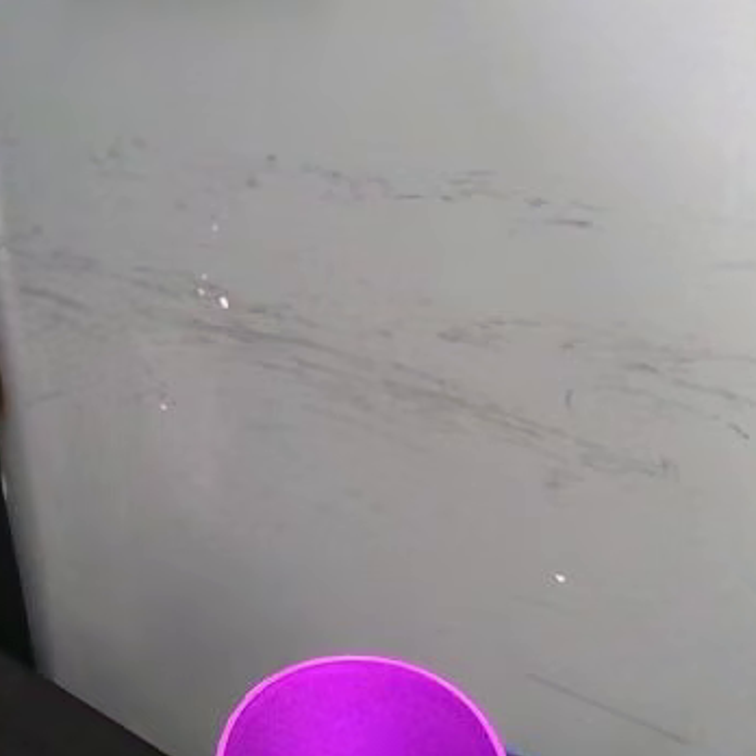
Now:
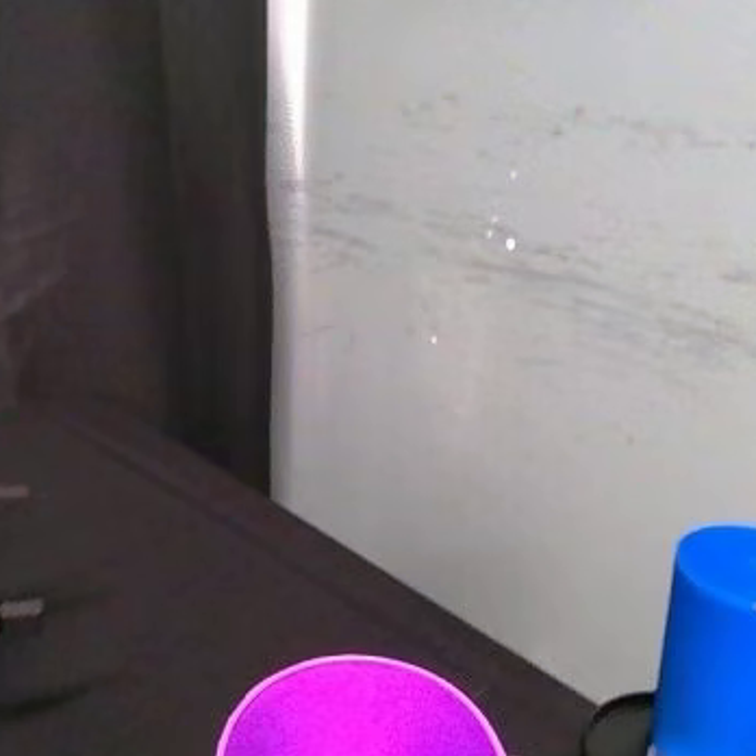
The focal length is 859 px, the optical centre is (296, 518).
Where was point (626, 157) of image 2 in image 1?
[326, 209]
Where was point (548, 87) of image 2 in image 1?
[236, 133]
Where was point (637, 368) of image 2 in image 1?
[370, 432]
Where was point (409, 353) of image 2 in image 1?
[141, 420]
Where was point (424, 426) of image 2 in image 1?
[169, 498]
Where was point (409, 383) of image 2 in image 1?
[146, 452]
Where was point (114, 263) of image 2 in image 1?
out of view
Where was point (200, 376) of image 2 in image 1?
out of view
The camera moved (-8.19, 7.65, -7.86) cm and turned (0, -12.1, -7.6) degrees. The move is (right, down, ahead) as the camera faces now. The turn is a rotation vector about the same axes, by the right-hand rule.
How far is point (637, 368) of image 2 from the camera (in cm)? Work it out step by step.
In image 1: (370, 432)
Lens distortion: small
Corrected for the turn = (370, 432) rotated by (0, 12.1, 7.6) degrees = (570, 452)
Parallax in y = 452 - 368 = 84 px
Pixels from centre = 452 - 518 = -66 px
Depth = (focal length * move down - pixels from centre * move ahead) / parallax = (859 * 7.65 - (-66) * (-7.86)) / 84 = (6571.35 - 518.76) / 84 = 6052.59 / 84 = 72.1 cm
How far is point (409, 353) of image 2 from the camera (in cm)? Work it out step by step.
In image 1: (141, 420)
Lens distortion: small
Corrected for the turn = (141, 420) rotated by (0, 12.1, 7.6) degrees = (338, 414)
Parallax in x = 338 - 409 = -71 px
Pixels from centre = 338 - 296 = 42 px
Depth = (focal length * move right - pixels from centre * move ahead) / parallax = (859 * (-8.19) - 42 * (-7.86)) / (-71) = (-7035.21 - (-330.12)) / (-71) = -6705.09 / (-71) = 94.4 cm
